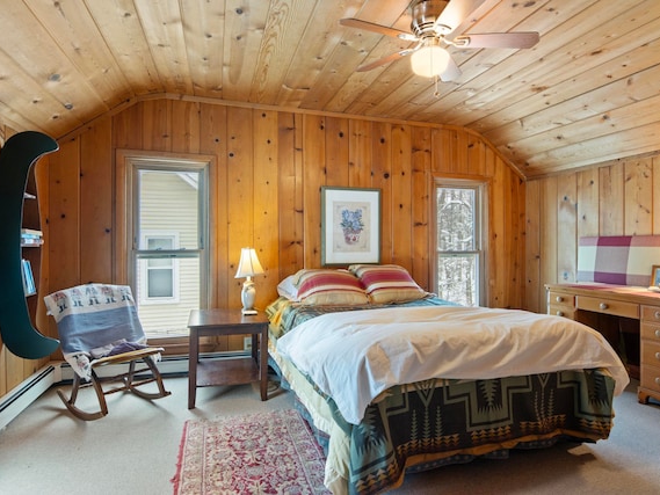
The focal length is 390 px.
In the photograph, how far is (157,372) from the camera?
2.93 m

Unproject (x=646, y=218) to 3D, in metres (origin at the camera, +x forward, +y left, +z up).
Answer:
(3.42, -2.79, 0.26)

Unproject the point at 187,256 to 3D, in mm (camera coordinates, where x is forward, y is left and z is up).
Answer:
(3577, 1299, -84)

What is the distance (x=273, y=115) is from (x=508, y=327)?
282cm

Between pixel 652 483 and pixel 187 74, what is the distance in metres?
3.83

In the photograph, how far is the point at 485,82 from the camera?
10.4 feet

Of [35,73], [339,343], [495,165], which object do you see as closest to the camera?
[339,343]

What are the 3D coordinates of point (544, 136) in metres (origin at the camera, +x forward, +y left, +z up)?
(3.84, -2.12, 1.10)

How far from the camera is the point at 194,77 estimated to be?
10.2 ft

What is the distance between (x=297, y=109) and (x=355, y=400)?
2965mm

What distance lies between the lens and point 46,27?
203 cm

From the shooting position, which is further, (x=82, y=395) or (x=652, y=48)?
(x=82, y=395)

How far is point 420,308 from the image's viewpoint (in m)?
2.57

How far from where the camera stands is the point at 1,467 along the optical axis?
2.03 m

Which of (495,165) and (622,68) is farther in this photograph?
(495,165)

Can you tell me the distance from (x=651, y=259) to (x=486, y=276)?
147 cm

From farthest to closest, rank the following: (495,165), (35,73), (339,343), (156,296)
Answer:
(495,165)
(156,296)
(35,73)
(339,343)

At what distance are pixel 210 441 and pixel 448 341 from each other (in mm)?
1496

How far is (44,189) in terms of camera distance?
3.19 m

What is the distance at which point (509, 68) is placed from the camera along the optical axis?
291 cm

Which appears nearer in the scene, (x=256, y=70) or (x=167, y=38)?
(x=167, y=38)

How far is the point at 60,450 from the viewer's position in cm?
220

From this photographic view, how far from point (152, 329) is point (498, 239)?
12.2 feet
